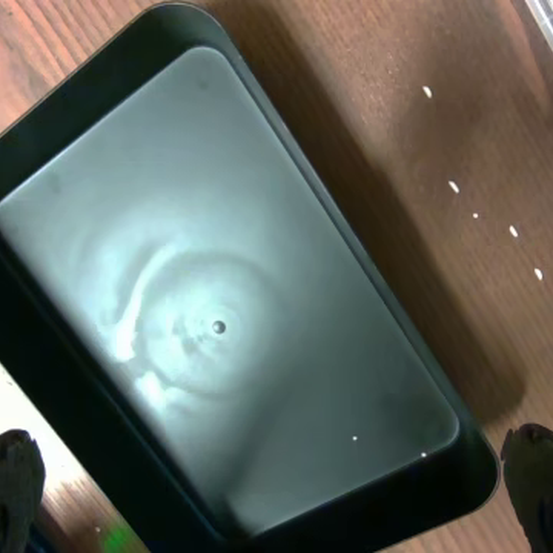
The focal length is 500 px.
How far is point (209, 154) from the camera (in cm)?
25.2
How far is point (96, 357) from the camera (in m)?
0.29
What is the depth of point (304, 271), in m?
0.26
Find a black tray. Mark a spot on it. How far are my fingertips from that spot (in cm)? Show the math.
Where the fingertips would meet: at (262, 454), depth ≈ 9.5 cm
Black tray: at (143, 254), depth ≈ 27.1 cm
Forward = object depth - fingertip depth = 27.1 - 9.5 = 17.6 cm
Right of the fingertips ≈ -6.6 cm
Down from the fingertips ≈ -4.6 cm
Distance = √(forward² + right² + down²) = √(17.6² + (-6.6)² + (-4.6)²) = 19.4 cm
